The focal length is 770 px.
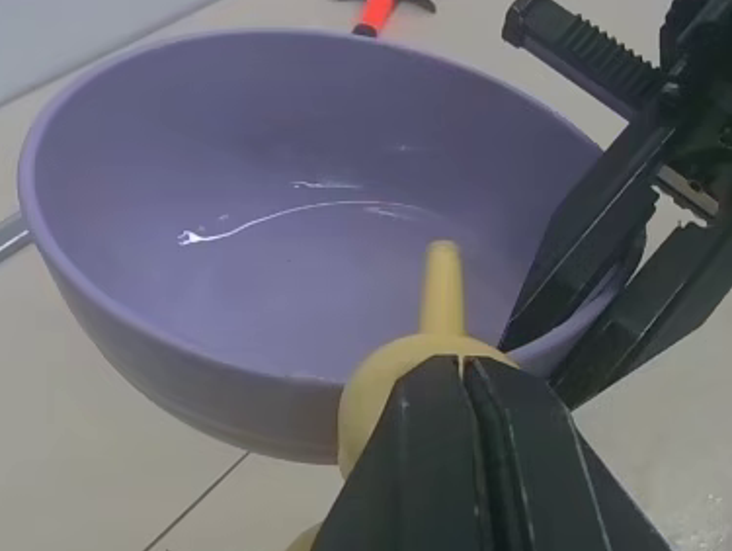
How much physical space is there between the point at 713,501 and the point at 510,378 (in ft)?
1.000

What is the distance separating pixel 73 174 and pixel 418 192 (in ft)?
0.302

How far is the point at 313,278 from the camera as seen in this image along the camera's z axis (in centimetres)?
20.1

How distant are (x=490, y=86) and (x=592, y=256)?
0.082 metres

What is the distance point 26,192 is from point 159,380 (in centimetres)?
4.4

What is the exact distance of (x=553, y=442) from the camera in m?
0.068

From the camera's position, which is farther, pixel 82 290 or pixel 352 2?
pixel 352 2

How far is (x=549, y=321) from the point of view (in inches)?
5.41

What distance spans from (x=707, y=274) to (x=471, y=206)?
85 millimetres

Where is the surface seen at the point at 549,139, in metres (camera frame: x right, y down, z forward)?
(0.046, -0.034, 0.194)

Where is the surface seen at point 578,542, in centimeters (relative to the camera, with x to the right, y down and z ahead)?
(1.7, 2.1, 5.9)

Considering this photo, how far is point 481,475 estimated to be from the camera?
66 mm

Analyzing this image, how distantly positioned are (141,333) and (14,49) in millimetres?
515

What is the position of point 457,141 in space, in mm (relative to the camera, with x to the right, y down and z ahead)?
(25, -37, 214)

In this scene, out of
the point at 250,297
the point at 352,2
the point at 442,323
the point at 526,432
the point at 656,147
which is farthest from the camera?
the point at 352,2

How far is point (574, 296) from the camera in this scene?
0.136 m

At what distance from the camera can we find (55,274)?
0.135 metres

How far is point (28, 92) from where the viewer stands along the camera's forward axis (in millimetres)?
581

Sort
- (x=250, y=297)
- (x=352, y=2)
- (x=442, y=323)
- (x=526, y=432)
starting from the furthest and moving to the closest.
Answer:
(x=352, y=2) > (x=250, y=297) > (x=442, y=323) > (x=526, y=432)

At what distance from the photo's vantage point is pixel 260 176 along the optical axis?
0.214 metres

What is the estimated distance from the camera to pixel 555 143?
0.192 metres

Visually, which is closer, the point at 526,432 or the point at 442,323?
the point at 526,432

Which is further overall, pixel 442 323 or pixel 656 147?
pixel 656 147
